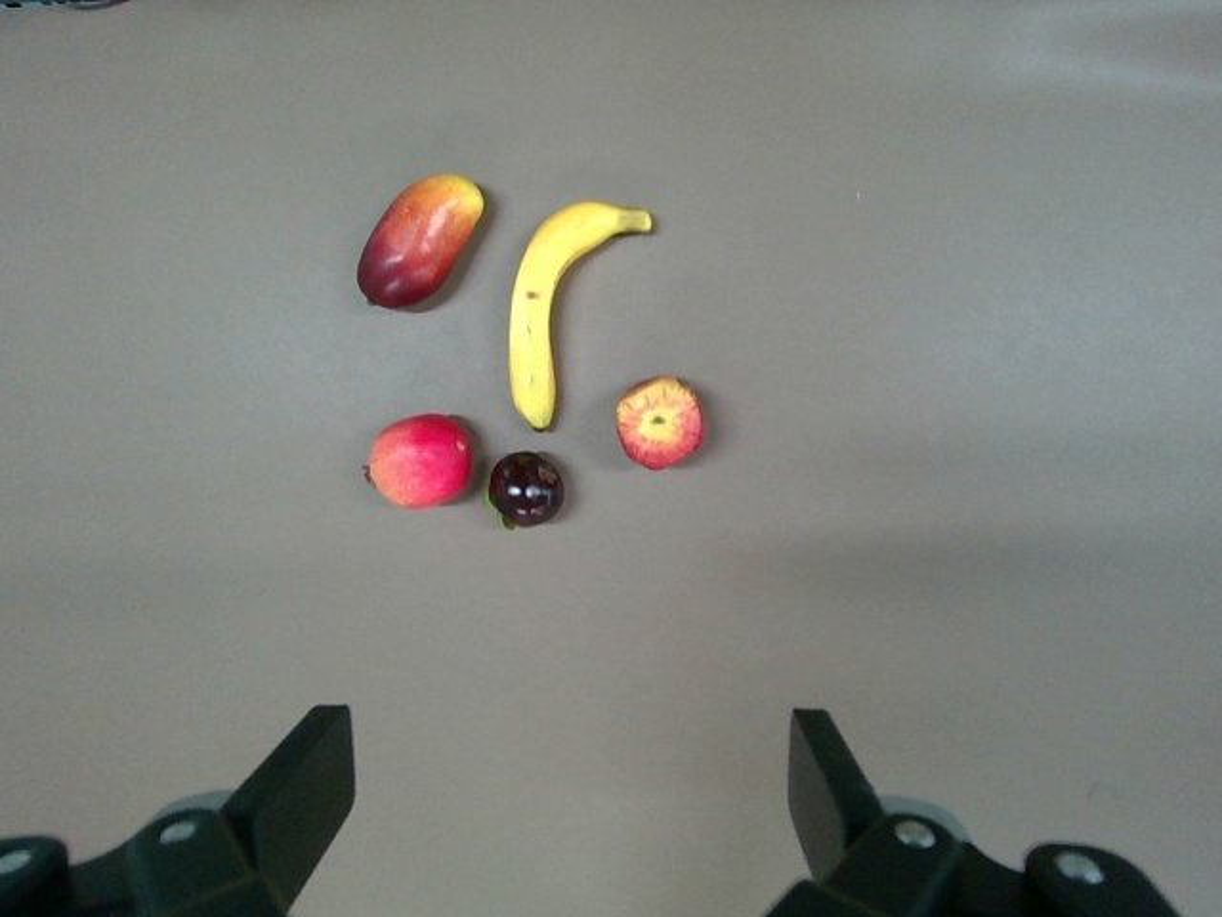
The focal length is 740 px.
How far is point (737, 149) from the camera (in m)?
0.588
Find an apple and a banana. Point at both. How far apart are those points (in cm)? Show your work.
Apple: pixel (661, 423), depth ~ 55.0 cm
Banana: pixel (543, 304), depth ~ 57.4 cm
Gap across the image ~ 13.0 cm
Depth gap = 57.4 - 55.0 = 2.4 cm
Distance = sqrt(gap across the image**2 + depth gap**2) = sqrt(13.0**2 + 2.4**2) = 13.2 cm
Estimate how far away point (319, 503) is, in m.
0.642
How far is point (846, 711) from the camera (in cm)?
62.0
